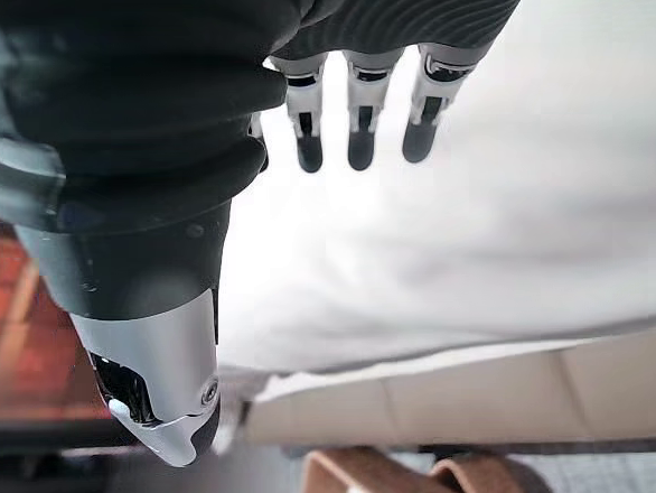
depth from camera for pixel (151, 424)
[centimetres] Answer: 7.9
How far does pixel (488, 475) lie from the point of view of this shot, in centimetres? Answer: 51.6
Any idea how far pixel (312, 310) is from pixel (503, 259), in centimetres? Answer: 19.6
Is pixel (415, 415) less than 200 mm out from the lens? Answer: No.
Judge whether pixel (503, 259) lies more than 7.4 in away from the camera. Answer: Yes.
